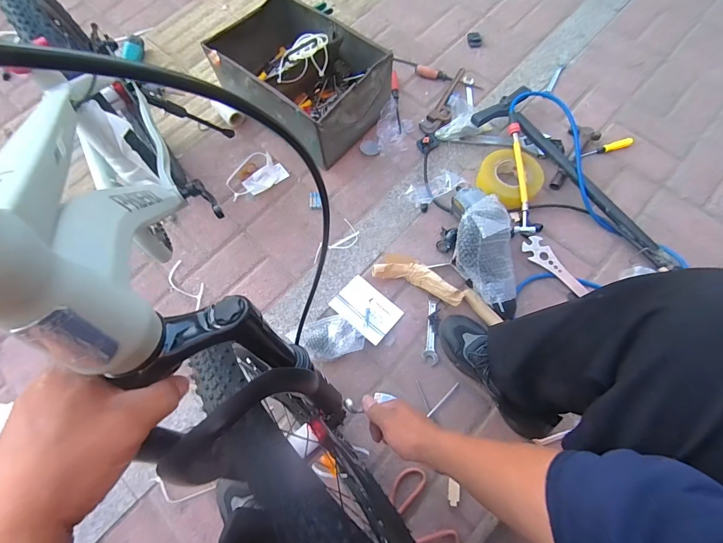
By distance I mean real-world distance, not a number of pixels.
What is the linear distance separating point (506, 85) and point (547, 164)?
0.289 m

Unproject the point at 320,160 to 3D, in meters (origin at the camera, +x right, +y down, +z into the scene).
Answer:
(-0.105, -0.285, 0.903)

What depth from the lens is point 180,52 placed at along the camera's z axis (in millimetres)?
1107

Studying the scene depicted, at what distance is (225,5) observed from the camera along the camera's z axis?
3.841 feet

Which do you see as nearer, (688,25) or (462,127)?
(462,127)

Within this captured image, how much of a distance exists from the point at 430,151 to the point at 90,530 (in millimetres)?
1110

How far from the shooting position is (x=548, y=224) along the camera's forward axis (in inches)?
33.26

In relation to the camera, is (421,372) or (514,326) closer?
(514,326)

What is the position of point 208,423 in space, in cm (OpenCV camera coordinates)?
(-12.0, 11.9, 27.4)

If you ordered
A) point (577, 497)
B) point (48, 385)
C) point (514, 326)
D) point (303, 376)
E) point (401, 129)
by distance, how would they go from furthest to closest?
1. point (401, 129)
2. point (514, 326)
3. point (303, 376)
4. point (577, 497)
5. point (48, 385)

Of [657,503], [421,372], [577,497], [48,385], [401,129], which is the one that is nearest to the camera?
[48,385]

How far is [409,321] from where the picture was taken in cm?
79.7

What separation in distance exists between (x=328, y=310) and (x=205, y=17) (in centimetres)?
109.6

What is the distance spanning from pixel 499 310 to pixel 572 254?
24.0 centimetres

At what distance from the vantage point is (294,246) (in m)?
0.866

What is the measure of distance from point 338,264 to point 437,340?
0.290 metres

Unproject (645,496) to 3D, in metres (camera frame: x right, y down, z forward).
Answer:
(0.207, 0.164, 0.256)

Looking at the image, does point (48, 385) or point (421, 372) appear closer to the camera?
point (48, 385)

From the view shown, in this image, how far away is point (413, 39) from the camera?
1017mm

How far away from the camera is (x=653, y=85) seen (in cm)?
96.2

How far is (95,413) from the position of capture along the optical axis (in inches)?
8.53

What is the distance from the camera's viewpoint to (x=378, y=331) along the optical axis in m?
0.780

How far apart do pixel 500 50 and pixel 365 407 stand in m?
1.075
